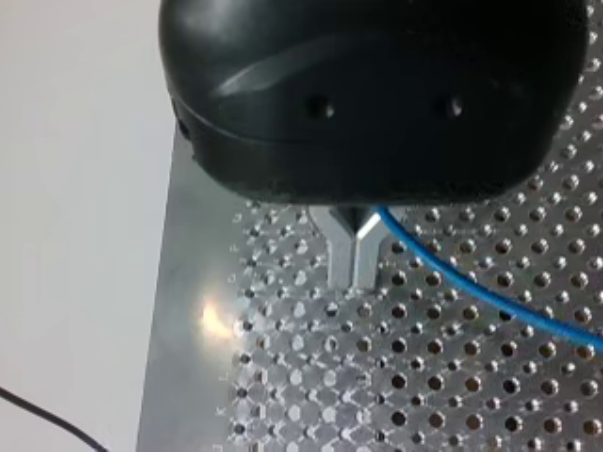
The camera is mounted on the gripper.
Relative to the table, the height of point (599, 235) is 0 mm.
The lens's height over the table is 344 mm.
